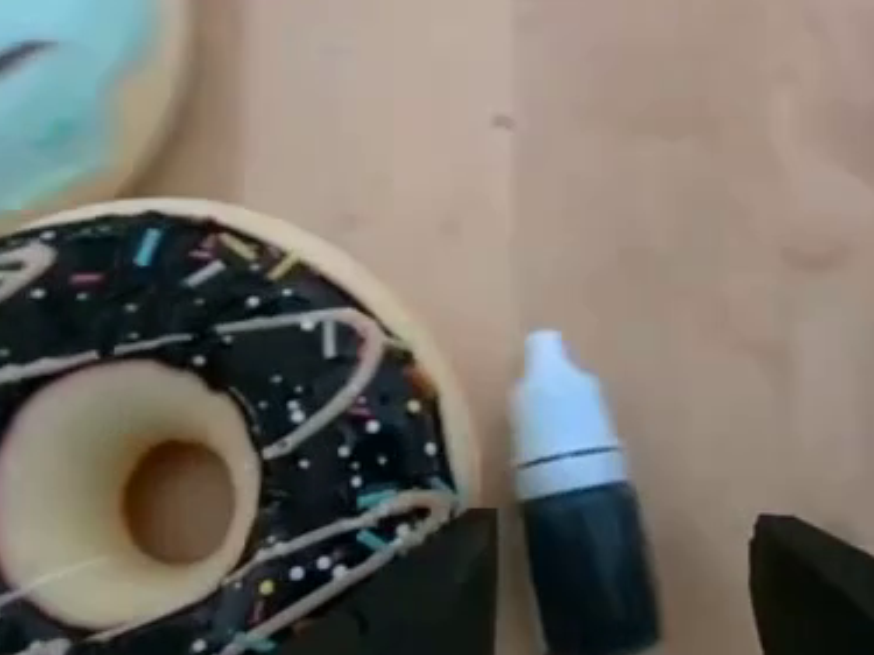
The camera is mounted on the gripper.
> A point further along the ray from the white cap located at (567, 441) past the black-iced donut lies on which side of the black-iced donut, right or left?
a: right b: left
b
> If a robot told to pick up whichever of the white cap located at (567, 441) or the black-iced donut is on the left grabbed the wrong one, which did it grab?
a: the white cap b: the black-iced donut
a
